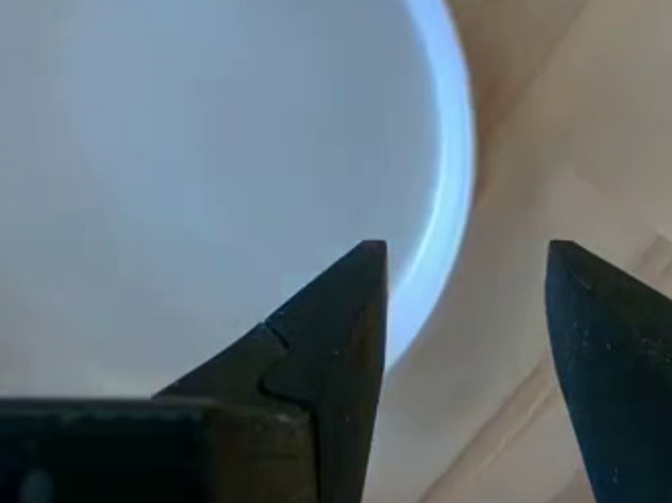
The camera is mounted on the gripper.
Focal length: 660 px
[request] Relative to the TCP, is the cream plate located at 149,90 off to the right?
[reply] no
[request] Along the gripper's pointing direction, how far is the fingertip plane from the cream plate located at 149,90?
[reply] 3.5 inches
